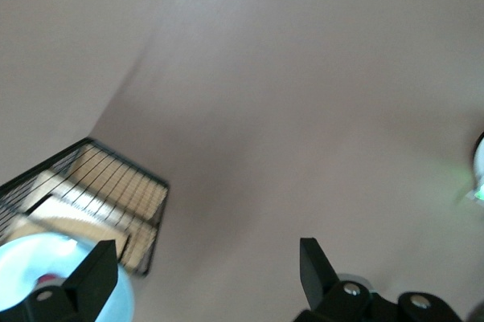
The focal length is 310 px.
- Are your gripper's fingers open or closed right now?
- My gripper is open, with a wide gap between its two black fingers.
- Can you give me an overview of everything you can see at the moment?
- Most of the view is a plain, pale grey surface. On the left there is a black wire basket-like rack with beige and white items visible through it, and a light blue rounded object in front of it. Something pale with a green glow is cut off at the right edge, and dark gripper parts show along the bottom.
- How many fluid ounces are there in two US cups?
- Two US cups hold 16 US fluid ounces.
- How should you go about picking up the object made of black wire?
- Grip it gently by its outer frame and keep it level so nothing inside slides out.
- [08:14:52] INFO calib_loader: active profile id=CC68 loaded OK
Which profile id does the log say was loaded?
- The log says profile CC68 was loaded.
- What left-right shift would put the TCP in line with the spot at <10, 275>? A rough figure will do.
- left by 25 centimetres
